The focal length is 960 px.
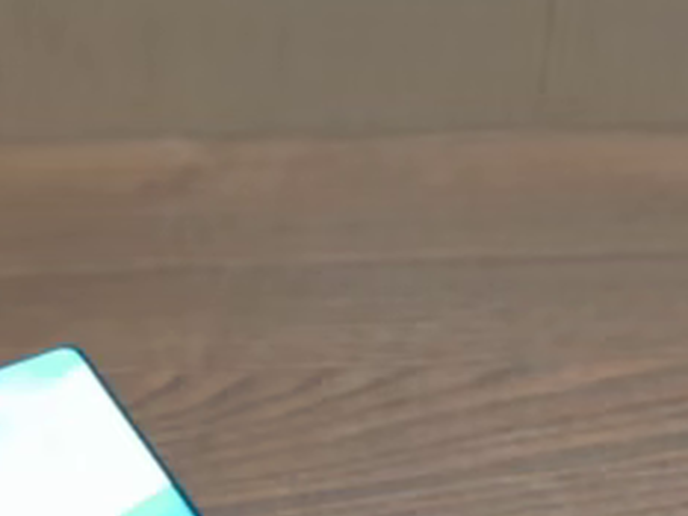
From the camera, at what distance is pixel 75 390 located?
377mm

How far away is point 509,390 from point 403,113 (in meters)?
0.274

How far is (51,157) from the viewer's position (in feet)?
1.940

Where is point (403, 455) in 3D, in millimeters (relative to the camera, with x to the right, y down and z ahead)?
(22, 74, 361)

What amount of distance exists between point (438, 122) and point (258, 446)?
0.321 m

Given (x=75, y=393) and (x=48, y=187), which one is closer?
(x=75, y=393)

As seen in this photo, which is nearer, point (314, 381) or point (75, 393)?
point (75, 393)

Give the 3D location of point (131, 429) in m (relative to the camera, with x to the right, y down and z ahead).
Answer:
(-0.080, 0.064, 0.358)

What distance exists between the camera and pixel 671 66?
619 mm

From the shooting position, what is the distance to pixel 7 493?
0.330m

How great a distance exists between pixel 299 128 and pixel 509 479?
33.0 centimetres

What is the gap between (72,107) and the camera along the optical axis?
606 mm

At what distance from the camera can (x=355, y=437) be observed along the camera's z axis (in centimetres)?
36.9

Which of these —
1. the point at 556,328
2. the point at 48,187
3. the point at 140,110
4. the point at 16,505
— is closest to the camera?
the point at 16,505

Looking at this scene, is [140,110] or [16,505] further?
[140,110]

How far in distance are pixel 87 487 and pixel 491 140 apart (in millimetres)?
369

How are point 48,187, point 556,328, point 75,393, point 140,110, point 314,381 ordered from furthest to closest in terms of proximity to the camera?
1. point 140,110
2. point 48,187
3. point 556,328
4. point 314,381
5. point 75,393

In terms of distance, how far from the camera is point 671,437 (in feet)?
1.212

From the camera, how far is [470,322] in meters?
0.437

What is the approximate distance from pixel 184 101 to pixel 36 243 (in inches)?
6.10

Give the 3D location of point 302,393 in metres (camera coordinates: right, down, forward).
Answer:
(-0.017, 0.055, 0.392)

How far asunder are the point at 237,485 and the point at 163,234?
19.6 centimetres

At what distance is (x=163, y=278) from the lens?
47.0cm
